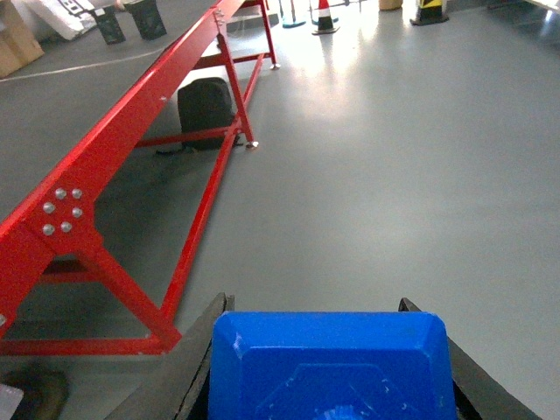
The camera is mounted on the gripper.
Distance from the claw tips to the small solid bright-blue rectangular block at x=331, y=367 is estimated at 39mm.
